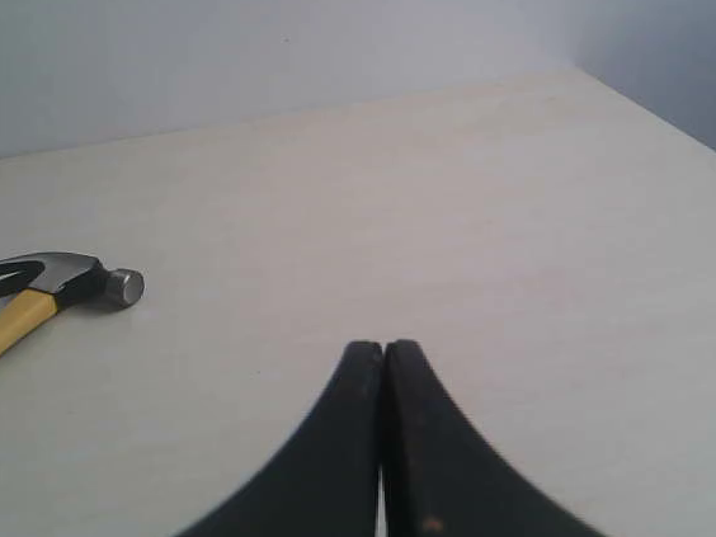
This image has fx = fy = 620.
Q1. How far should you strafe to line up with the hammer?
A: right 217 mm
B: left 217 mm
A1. B

